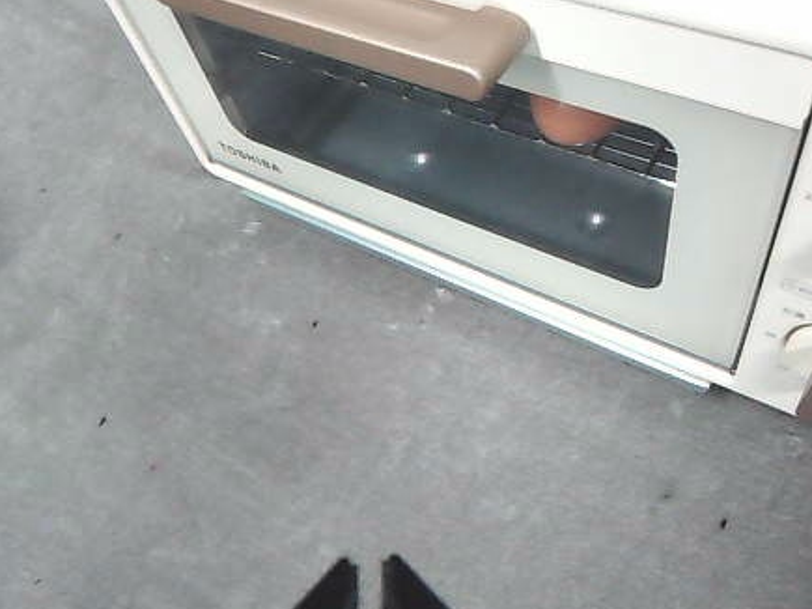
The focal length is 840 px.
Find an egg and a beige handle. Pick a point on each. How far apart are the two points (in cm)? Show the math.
Egg: pixel (568, 126), depth ≈ 28.5 cm
Beige handle: pixel (445, 47), depth ≈ 24.7 cm
Difference in the image plane ≈ 4.7 cm
Depth difference = 28.5 - 24.7 = 3.8 cm
Total distance = √(difference in the image plane² + depth difference²) = √(4.7² + 3.8²) = 6.0 cm
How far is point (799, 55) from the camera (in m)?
0.205
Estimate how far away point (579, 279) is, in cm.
35.2
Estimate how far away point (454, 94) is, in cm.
25.0
